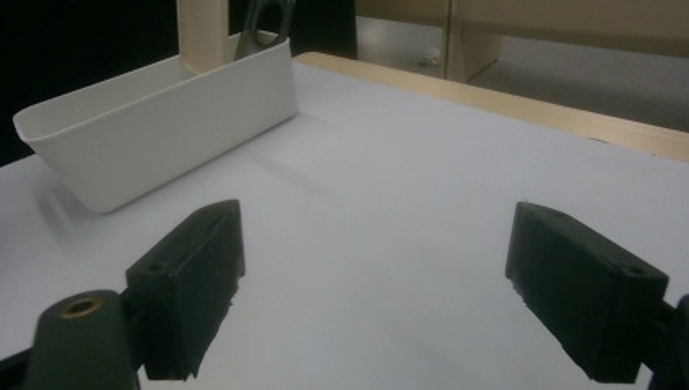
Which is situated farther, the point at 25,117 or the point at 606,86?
the point at 606,86

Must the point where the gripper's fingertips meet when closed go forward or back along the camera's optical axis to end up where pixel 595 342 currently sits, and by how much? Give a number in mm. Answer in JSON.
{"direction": "back", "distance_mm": 43}

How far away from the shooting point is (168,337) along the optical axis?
0.07 m

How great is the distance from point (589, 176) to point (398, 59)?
7.423 feet

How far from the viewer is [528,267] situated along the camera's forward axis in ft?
0.29

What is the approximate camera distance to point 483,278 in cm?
25.0

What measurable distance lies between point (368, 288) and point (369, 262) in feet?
0.08

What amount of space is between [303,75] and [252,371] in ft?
1.52

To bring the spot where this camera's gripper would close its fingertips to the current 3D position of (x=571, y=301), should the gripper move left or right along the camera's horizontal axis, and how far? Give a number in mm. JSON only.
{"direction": "right", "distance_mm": 40}

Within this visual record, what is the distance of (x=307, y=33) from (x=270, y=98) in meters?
0.98

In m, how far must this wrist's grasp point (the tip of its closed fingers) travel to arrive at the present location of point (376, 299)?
0.15

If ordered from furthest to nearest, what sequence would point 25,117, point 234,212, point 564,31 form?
point 564,31
point 25,117
point 234,212

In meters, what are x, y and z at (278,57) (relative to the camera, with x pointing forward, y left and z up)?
(0.407, 0.075, 0.158)

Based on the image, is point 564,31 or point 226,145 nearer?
point 226,145

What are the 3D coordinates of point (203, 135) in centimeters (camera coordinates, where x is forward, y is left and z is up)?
(38.2, 15.2, 6.4)

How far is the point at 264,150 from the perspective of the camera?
41.3cm

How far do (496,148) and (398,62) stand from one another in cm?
217.0

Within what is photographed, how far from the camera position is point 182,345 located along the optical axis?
0.07 meters

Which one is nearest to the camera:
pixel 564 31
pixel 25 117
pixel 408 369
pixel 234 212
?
pixel 234 212

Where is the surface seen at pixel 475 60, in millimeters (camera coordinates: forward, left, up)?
(1980, -738, 754)

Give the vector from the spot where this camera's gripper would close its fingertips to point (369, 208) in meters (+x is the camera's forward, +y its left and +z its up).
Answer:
(0.205, -0.014, -0.006)

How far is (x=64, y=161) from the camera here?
30.5 cm

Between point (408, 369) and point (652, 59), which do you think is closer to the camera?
point (408, 369)

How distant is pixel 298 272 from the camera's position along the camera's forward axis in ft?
0.90

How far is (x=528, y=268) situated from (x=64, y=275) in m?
0.36

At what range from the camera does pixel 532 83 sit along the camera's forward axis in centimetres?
190.5

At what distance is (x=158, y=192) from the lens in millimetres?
373
